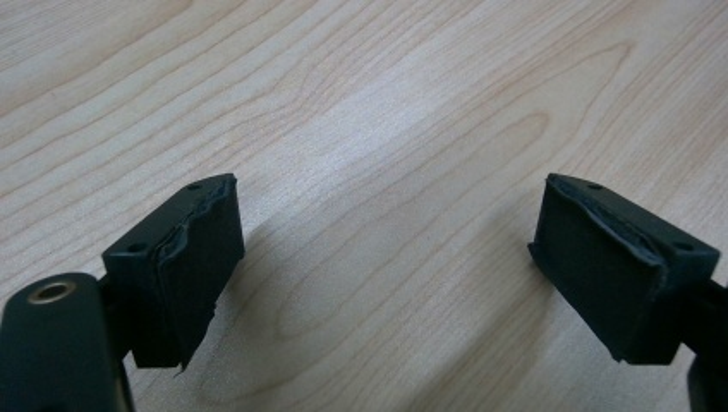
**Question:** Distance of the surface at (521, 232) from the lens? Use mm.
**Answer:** About 105 millimetres from the camera.

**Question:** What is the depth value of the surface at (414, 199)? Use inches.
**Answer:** Maybe 4.3 inches.

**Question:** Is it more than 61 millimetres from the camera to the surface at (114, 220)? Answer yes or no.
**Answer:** yes

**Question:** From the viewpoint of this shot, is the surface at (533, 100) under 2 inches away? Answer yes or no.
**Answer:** no

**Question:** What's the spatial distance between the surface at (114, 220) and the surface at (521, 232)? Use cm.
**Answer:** Around 11.5 centimetres, point to point.

